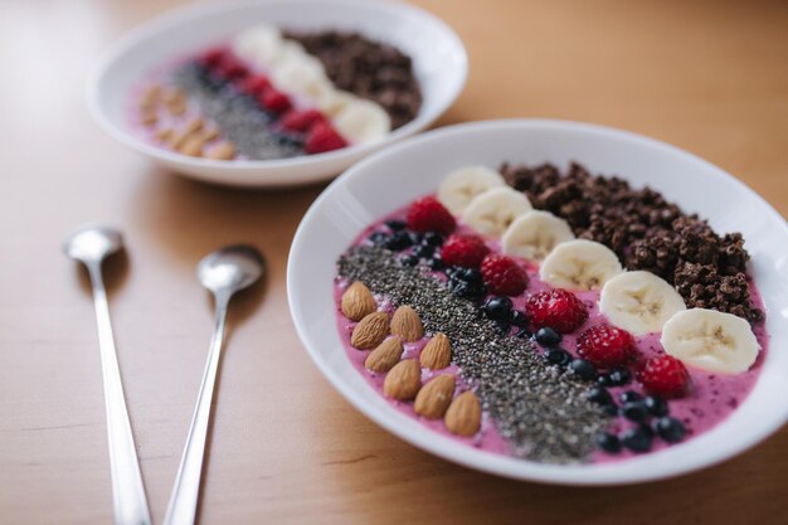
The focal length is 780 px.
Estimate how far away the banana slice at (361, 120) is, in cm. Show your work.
Edge pixels: (349, 99), (386, 136)
Real size ≈ 3.0 cm
Size in the image = √((386 - 349)² + (136 - 99)²) = 52 px
Depth = focal length × real size / size in the image = 780 × 3.0 / 52 = 45.0 cm
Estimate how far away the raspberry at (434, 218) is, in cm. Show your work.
Edge pixels: (405, 218), (455, 218)
Real size ≈ 2.2 cm
Size in the image = 455 - 405 = 50 px
Depth = focal length × real size / size in the image = 780 × 2.2 / 50 = 34.3 cm
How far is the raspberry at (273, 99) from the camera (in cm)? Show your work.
Edge pixels: (262, 93), (290, 109)
Real size ≈ 2.0 cm
Size in the image = √((290 - 262)² + (109 - 93)²) = 32 px
Depth = focal length × real size / size in the image = 780 × 2.0 / 32 = 48.8 cm
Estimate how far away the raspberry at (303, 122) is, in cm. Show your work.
Edge pixels: (281, 122), (325, 117)
Real size ≈ 2.5 cm
Size in the image = √((325 - 281)² + (122 - 117)²) = 44 px
Depth = focal length × real size / size in the image = 780 × 2.5 / 44 = 44.3 cm
